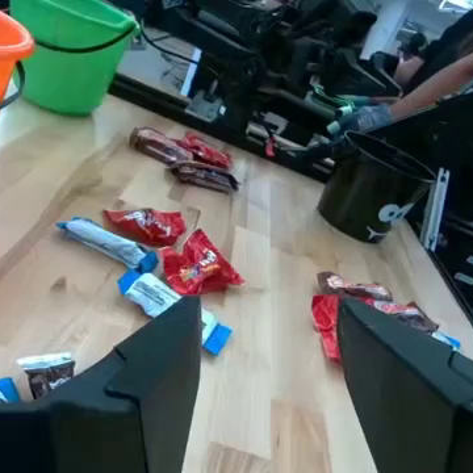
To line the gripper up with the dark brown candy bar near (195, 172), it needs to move 59mm to the left.
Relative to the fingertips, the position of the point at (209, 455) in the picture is lower.
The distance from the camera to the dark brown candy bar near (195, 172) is 537mm.
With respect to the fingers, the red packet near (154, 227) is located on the left.
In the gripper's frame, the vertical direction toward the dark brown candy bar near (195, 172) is down.
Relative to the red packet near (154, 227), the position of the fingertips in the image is lower.
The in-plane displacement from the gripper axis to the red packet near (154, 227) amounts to 84mm to the left and 70mm down.
